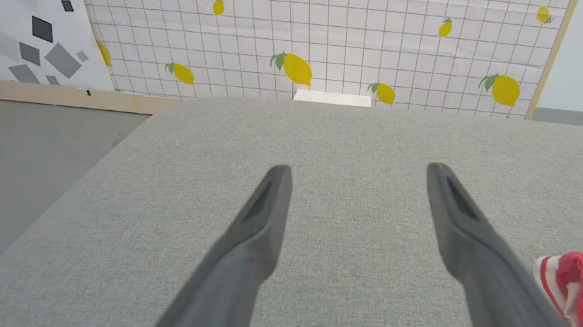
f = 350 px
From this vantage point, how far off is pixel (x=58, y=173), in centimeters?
101.8 centimeters
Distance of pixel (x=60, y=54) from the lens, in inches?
44.5 inches
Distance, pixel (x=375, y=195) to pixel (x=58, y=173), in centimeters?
99.3 centimeters
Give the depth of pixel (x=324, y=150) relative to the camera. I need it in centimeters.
38.0 centimeters
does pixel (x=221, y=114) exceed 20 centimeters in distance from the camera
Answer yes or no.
yes
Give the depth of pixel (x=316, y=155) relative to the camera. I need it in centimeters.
37.4 centimeters
